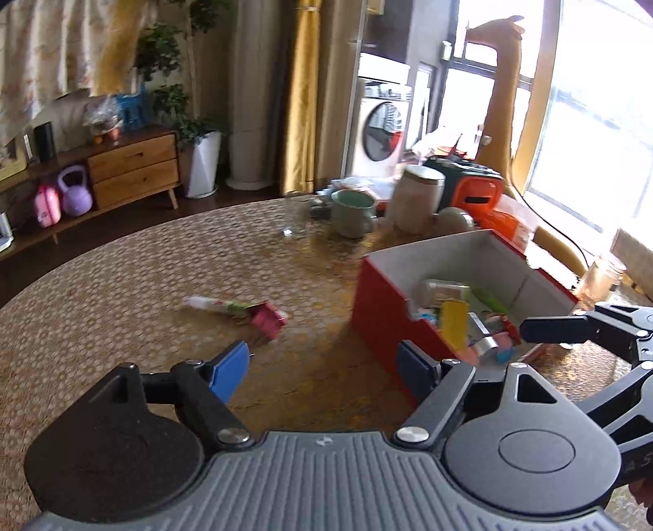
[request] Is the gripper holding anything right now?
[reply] No, nothing visible
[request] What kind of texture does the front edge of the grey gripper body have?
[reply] Ridged, with parallel grooves
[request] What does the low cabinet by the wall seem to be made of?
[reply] Wood
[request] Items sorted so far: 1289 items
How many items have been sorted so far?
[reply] So far, 1289 items have been sorted.
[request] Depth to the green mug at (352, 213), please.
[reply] Roughly 555 mm.
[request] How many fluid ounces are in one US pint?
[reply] There are 16 US fluid ounces in one US pint.
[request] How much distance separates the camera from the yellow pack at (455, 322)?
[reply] 360 mm from the camera.
